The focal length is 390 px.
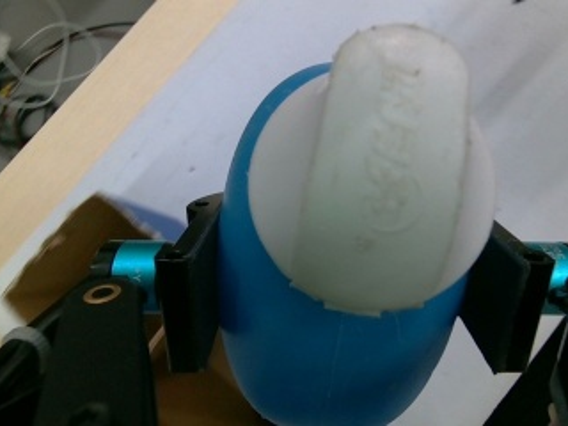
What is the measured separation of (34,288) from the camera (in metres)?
0.293

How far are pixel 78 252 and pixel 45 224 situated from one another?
178 mm

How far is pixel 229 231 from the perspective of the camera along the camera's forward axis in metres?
0.084

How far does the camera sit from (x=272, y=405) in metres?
0.089

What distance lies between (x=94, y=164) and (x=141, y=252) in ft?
1.338

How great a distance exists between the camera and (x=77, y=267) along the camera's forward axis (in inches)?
12.31

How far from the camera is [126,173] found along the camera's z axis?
0.440 metres

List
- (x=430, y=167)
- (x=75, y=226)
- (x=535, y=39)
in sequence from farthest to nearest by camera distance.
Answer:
1. (x=535, y=39)
2. (x=75, y=226)
3. (x=430, y=167)

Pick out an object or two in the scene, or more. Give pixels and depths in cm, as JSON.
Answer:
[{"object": "box", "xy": [59, 258], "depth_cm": 29.3}, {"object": "cap", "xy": [387, 167], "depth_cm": 5.8}, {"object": "bottle", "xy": [316, 347], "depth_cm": 7.8}]

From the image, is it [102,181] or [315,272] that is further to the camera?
[102,181]

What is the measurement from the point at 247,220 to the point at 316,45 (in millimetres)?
417

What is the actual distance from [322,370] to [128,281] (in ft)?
0.141

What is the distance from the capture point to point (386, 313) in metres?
0.076

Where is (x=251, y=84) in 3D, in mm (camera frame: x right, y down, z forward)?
(-37, -148, 444)

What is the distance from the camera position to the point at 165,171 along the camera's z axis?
437 mm

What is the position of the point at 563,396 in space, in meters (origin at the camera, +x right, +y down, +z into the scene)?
(0.052, 0.034, 0.069)

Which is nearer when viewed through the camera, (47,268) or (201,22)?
(47,268)

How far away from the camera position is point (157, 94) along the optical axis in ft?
1.470
